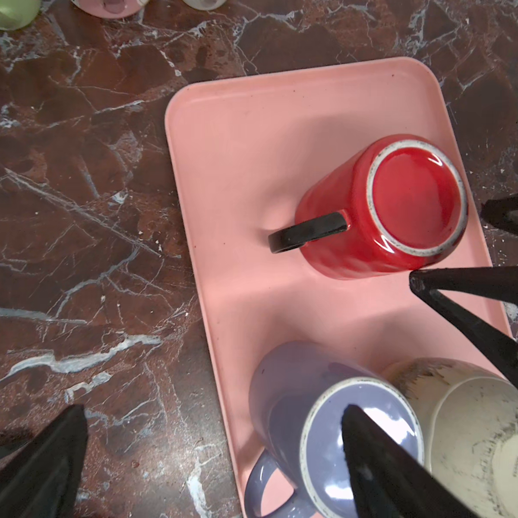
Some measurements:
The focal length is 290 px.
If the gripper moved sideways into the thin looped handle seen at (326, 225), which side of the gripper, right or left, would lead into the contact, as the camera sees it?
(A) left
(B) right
B
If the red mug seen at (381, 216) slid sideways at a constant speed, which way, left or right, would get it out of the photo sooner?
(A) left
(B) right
B
